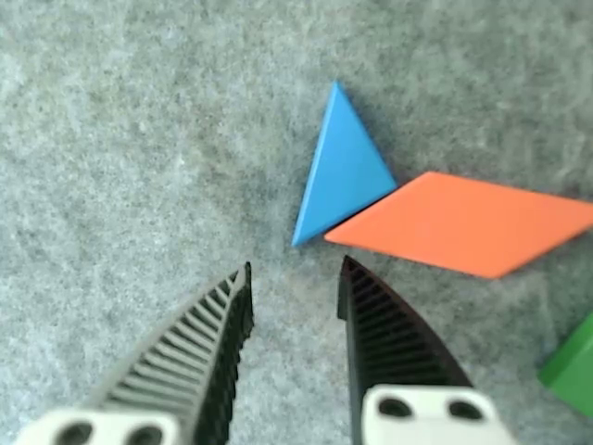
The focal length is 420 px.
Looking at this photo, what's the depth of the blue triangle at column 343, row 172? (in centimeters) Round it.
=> 11 centimeters
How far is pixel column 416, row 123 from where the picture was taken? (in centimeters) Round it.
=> 12 centimeters
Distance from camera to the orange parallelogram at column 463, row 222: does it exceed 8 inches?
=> no
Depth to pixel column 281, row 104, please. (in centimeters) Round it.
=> 12 centimeters
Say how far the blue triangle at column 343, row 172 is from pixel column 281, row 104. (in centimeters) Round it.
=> 3 centimeters
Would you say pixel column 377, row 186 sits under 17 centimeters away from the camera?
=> yes
